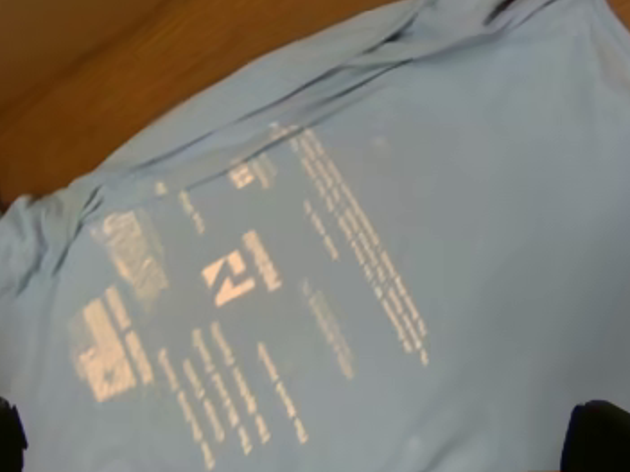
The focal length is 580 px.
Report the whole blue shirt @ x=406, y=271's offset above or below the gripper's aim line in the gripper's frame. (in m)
Move 0.164 meters down.

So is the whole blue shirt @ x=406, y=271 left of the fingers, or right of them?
I'm going with right.

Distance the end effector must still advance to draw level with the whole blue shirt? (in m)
Estimated 0.338 meters.

